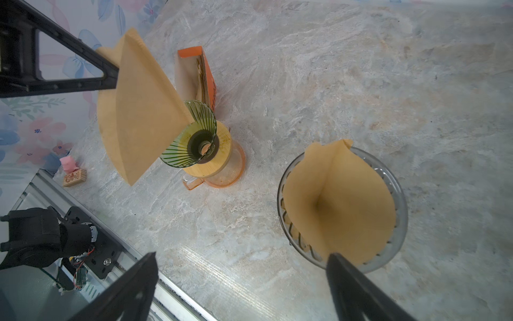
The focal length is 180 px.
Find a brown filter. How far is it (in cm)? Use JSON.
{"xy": [337, 198], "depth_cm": 20.7}
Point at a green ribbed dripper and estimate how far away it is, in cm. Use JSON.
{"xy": [186, 152], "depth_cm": 30.4}
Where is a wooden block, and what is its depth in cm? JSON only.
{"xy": [75, 177], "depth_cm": 48.0}
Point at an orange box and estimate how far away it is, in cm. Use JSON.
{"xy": [195, 83], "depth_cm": 39.0}
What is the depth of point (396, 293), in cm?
26.8
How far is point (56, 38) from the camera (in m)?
0.14
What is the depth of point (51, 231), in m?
0.33
